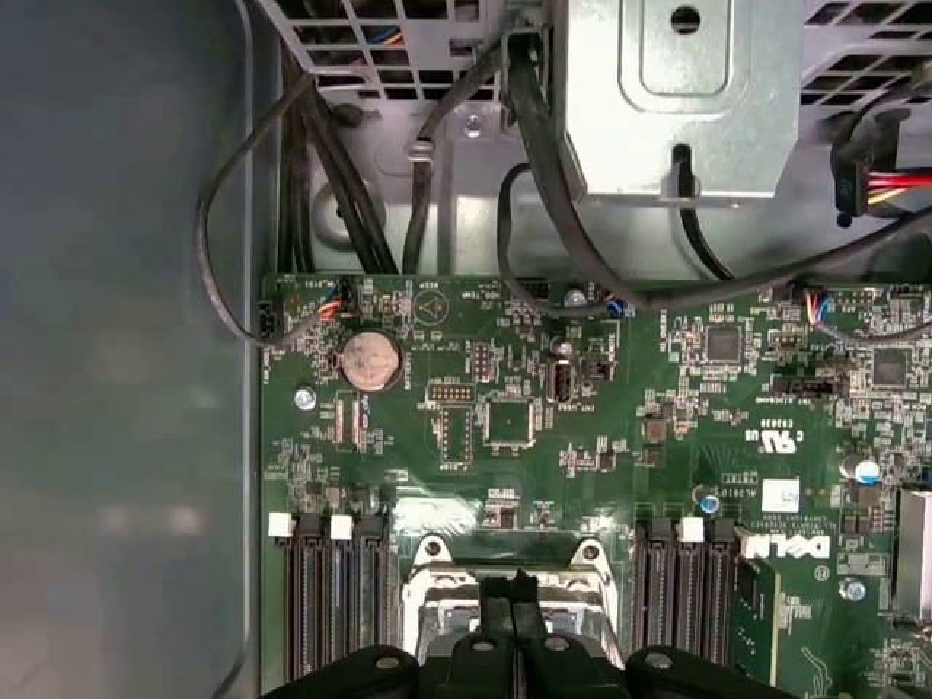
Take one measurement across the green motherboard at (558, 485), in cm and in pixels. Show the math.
True size ~ 23.1 cm
Endpoints: (261, 482), (921, 490)
Size in the image = sqrt((921 - 261)**2 + (490 - 482)**2) = 660 px
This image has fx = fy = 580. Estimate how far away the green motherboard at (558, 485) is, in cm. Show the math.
Distance = focal length * true size / size in the image = 580 * 23.1 / 660 = 20.3 cm
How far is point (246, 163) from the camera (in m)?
0.189
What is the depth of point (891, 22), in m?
0.148
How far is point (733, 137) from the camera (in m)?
0.118
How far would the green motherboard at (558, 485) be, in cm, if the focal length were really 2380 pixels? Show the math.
Distance = focal length * true size / size in the image = 2380 * 23.1 / 660 = 83.3 cm
